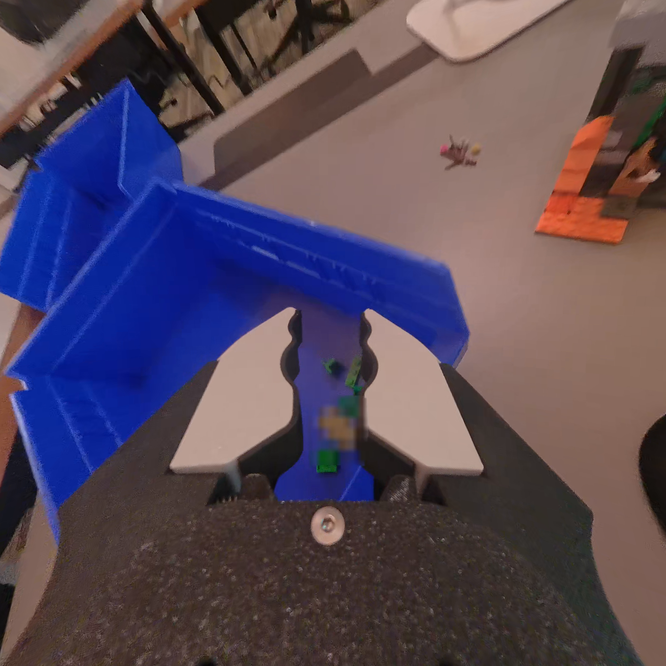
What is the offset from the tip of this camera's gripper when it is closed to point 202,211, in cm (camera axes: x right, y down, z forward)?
(-11.1, -9.6, 9.7)

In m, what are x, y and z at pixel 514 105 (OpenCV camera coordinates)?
(0.168, -0.211, 0.259)

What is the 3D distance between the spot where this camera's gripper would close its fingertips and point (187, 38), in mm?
4342

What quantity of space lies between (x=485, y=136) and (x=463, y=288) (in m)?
0.158

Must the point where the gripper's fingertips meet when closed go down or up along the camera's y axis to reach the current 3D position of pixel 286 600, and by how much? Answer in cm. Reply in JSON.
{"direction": "down", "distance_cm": 4.8}

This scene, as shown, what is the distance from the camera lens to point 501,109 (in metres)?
0.263

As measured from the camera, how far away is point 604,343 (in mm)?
171

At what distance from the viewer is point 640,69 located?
14.7 centimetres

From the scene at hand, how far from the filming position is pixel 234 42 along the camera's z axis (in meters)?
2.441

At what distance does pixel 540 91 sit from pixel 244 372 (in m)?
0.357

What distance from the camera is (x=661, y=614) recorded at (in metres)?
0.127

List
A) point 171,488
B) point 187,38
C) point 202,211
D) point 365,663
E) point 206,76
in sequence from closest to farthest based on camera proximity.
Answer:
1. point 365,663
2. point 171,488
3. point 202,211
4. point 206,76
5. point 187,38

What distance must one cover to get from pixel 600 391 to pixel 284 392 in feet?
0.624

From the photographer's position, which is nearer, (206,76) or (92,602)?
(92,602)

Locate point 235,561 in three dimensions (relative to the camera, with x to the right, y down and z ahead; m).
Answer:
(-0.015, 0.036, 0.045)

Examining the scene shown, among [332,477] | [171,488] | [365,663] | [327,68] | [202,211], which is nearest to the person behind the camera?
[365,663]

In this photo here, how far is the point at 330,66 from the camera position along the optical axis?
1.333 feet

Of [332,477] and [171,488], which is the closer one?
[171,488]

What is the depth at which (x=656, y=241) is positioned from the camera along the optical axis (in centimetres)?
17.9

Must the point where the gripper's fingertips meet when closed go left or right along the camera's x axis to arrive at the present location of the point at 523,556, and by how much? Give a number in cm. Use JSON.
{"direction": "right", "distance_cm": 3.5}

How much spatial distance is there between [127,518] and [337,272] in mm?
156

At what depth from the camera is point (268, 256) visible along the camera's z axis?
234mm

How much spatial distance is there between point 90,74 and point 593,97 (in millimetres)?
1877

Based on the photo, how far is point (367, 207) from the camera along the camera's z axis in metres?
0.285

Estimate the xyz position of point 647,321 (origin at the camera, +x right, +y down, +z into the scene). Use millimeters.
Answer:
(187, -7, 166)

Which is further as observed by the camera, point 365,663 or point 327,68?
point 327,68

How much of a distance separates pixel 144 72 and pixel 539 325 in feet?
5.935
